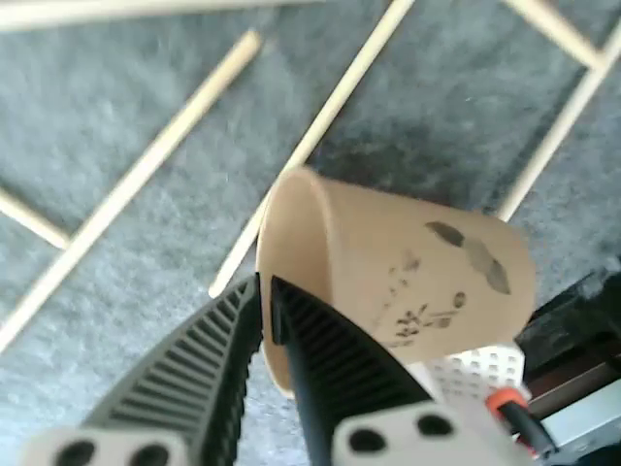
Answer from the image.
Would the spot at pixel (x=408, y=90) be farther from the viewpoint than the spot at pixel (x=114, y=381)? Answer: no
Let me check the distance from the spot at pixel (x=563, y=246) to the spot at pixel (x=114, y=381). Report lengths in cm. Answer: about 22.7 centimeters
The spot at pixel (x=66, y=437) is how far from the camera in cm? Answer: about 7.0 centimeters
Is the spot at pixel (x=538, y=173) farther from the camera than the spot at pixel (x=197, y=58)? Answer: yes
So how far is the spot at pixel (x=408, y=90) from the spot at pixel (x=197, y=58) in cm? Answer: about 7.5 centimeters
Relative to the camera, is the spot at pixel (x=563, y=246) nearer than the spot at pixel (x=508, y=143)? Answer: no
